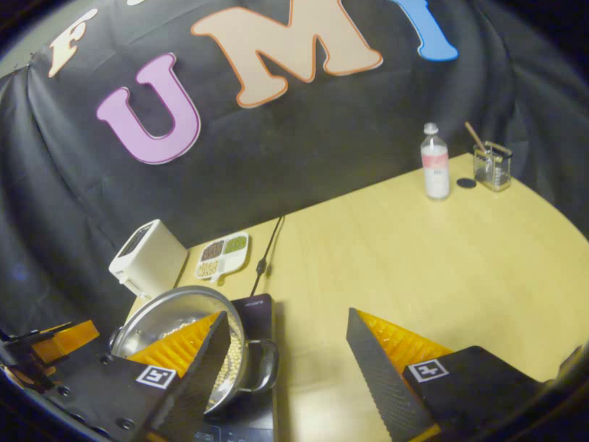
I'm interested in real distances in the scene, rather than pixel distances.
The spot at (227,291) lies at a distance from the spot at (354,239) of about 31.4 cm.
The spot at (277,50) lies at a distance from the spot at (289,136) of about 24.4 cm.
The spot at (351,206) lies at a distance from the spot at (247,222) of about 30.3 cm.
